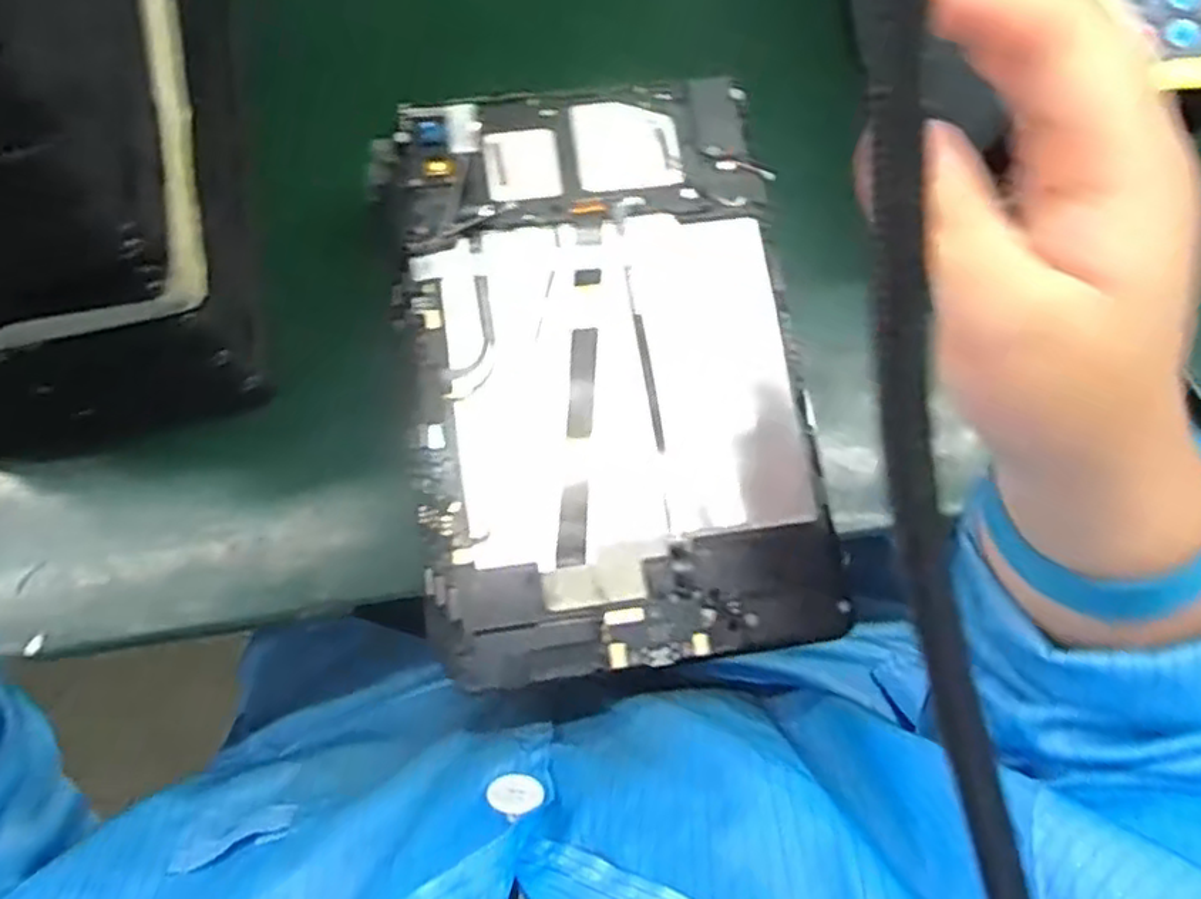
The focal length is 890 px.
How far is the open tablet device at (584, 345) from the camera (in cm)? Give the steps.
Opposite edges: (561, 91), (646, 665)
Real size ≈ 22.6 cm
Size in pixels = sqrt((646 - 561)^2 + (665 - 91)^2) = 580 px
Depth = focal length * real size / size in pixels = 890 * 22.6 / 580 = 34.7 cm
